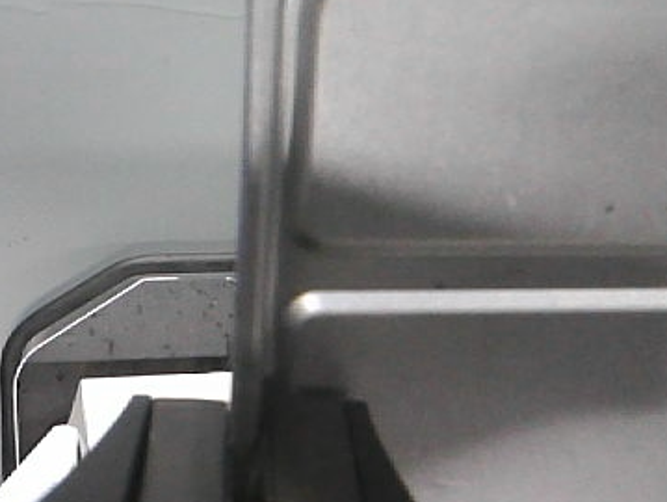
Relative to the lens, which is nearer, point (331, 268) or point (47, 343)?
point (331, 268)

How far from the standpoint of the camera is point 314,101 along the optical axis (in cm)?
12.5

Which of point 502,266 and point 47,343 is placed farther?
point 47,343

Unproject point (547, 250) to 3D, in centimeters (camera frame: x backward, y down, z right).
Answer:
(-14.4, 0.0, 3.2)

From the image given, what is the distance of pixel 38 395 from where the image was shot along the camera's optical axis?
102.5 centimetres

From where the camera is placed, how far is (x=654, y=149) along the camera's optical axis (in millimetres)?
142

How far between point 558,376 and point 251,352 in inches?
2.01

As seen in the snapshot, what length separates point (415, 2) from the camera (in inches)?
4.91

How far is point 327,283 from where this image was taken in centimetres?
13.2

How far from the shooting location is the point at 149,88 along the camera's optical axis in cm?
89.7

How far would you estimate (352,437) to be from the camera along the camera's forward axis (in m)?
0.11

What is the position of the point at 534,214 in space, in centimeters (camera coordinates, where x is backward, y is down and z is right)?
(-14.0, -0.5, 3.0)

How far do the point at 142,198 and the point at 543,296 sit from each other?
808 millimetres

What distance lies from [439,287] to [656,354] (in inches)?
1.47

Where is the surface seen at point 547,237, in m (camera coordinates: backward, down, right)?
(-0.143, -0.002, 0.032)

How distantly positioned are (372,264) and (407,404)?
2.1cm

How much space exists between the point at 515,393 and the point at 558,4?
57 mm

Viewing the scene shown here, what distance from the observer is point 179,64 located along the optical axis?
0.91 m

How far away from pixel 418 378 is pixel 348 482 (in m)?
0.04

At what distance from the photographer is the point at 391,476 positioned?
0.339 ft

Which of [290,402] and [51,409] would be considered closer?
[290,402]
